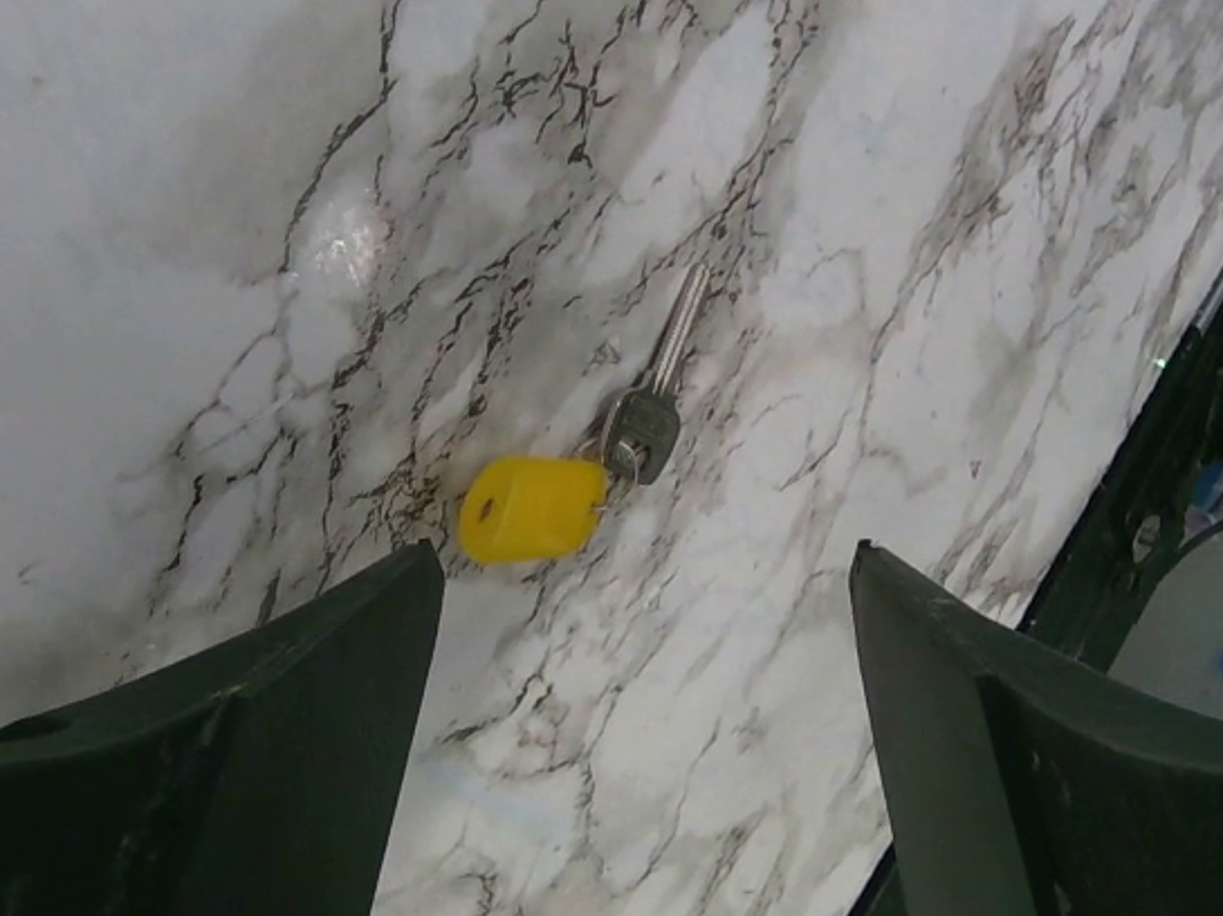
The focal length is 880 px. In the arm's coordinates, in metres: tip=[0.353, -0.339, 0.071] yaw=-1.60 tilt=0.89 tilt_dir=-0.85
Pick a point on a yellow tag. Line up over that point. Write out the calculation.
Yellow tag: at (530, 510)
Spot straight below the gripper: (526, 511)
Error right in the image ≈ 0.001 m
Error up in the image ≈ 0.000 m
Image right, in the arm's axes = (cos(yaw), sin(yaw)) = (cos(-1.60), sin(-1.60)) = (-0.029, -1.000)
Image up, in the arm's axes = (-sin(yaw), cos(yaw)) = (1.000, -0.029)
Move = error right × image right + error up × image up = 0.001 × (-0.029, -1.000) + 0.000 × (1.000, -0.029) = (0.000, -0.001) m
Target = tip + move = (0.353, -0.339) + (0.000, -0.001) = (0.353, -0.340) m
Length of the move = √(0.000² + (-0.001)²) = 0.001 m
Lined up already (within 0.02 m)? 0.001 < 0.02, so yes
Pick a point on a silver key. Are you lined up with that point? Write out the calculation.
Silver key: at (658, 391)
Spot straight below the gripper: (526, 511)
Error right in the image ≈ 0.045 m
Error up in the image ≈ 0.015 m
Image right, in the arm's axes = (cos(yaw), sin(yaw)) = (cos(-1.60), sin(-1.60)) = (-0.029, -1.000)
Image up, in the arm's axes = (-sin(yaw), cos(yaw)) = (1.000, -0.029)
Move = error right × image right + error up × image up = 0.045 × (-0.029, -1.000) + 0.015 × (1.000, -0.029) = (0.014, -0.045) m
Target = tip + move = (0.353, -0.339) + (0.014, -0.045) = (0.367, -0.384) m
Length of the move = √(0.014² + (-0.045)²) = 0.047 m
Lined up (within 0.02 m)? 0.047 ≥ 0.02, so no
